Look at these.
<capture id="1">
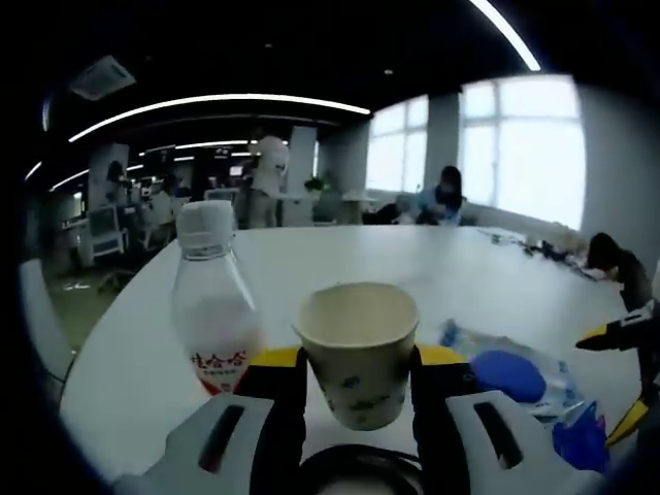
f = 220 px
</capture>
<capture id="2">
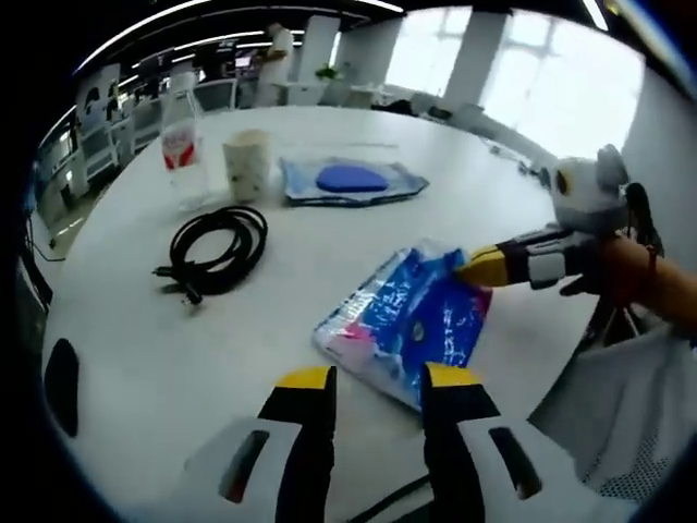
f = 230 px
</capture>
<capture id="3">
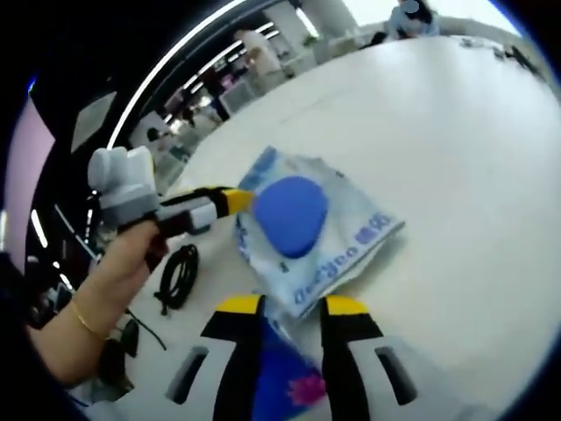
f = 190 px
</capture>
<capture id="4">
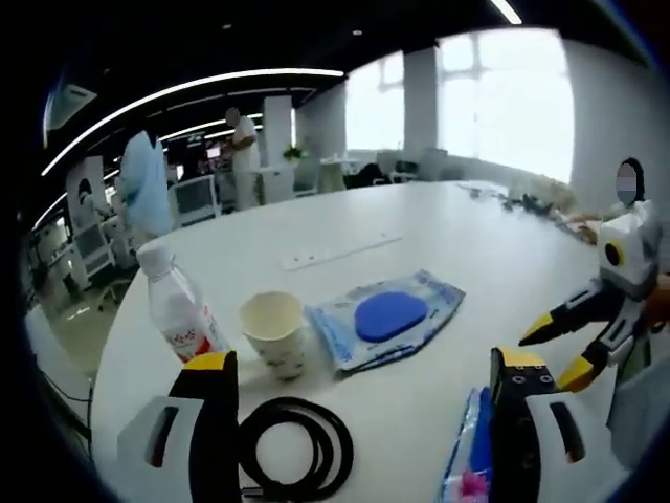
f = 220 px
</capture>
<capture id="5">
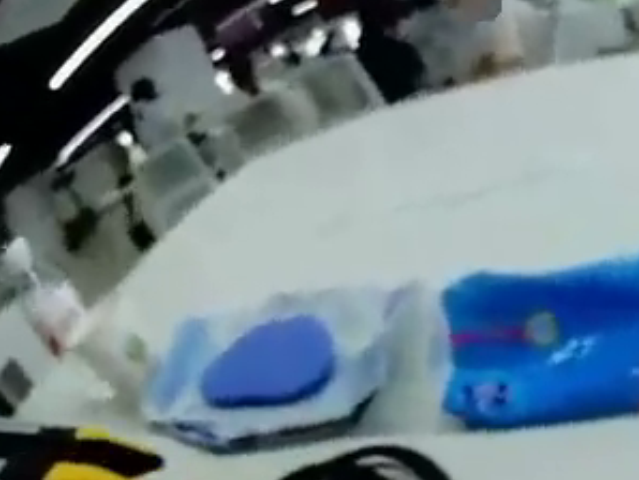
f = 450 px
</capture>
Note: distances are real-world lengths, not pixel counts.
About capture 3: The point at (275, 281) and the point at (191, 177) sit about 1.9 ft from each other.
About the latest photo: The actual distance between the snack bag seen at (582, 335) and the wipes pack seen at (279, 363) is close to 0.6 ft.
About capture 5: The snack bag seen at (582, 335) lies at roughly 0.6 ft from the camera.
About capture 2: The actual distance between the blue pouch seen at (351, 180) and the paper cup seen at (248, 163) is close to 0.5 ft.
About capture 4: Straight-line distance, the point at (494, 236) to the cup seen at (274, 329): 2.0 ft.
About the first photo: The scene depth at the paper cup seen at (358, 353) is 0.3 ft.
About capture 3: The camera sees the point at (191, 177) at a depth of 1.9 ft.
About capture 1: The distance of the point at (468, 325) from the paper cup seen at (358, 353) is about 1.0 ft.
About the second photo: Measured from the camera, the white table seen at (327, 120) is 2.1 ft away.
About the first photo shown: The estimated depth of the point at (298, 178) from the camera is 16.8 ft.
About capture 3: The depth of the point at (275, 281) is 0.5 ft.
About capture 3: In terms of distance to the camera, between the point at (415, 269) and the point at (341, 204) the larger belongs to the point at (341, 204).
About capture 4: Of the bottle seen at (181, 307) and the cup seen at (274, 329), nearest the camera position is the bottle.
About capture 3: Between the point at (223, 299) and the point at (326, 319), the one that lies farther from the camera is the point at (223, 299).
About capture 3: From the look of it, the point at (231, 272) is 0.6 ft from the camera.
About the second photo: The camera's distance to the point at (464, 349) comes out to 0.6 ft.
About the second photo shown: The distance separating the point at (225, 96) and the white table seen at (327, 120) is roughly 5.9 ft.
